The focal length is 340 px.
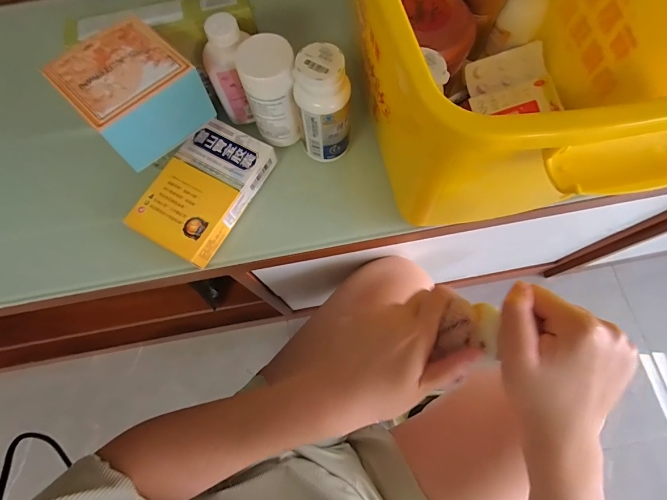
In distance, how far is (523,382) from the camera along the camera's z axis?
216mm

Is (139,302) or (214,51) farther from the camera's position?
(139,302)

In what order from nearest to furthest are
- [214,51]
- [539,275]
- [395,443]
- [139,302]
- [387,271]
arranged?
[214,51]
[387,271]
[395,443]
[139,302]
[539,275]

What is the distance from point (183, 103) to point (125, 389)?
775 millimetres

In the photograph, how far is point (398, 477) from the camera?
1.445 feet

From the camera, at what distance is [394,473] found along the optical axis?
0.446 m

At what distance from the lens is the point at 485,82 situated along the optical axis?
357 mm

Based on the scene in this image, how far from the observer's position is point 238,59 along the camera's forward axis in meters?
0.283

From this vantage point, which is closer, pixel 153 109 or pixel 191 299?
pixel 153 109

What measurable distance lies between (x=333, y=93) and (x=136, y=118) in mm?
150

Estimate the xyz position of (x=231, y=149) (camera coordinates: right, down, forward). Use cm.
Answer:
(-10.0, -9.9, 33.7)

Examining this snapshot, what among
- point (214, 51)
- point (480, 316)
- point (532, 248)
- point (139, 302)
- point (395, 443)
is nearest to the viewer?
point (480, 316)

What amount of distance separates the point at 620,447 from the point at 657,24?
2.762 feet

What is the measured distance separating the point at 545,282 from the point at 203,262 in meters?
0.797

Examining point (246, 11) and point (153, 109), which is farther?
point (246, 11)

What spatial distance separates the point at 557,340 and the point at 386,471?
0.346 meters

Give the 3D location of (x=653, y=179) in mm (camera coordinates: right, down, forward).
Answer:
(173, -38, 185)

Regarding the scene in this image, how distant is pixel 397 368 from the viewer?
0.245 metres

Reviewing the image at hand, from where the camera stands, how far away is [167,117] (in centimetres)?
26.8

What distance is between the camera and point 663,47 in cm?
25.8

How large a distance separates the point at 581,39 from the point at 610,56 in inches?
1.63

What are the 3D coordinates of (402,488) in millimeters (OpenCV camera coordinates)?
(87, 300, 431)

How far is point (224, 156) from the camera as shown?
335 mm
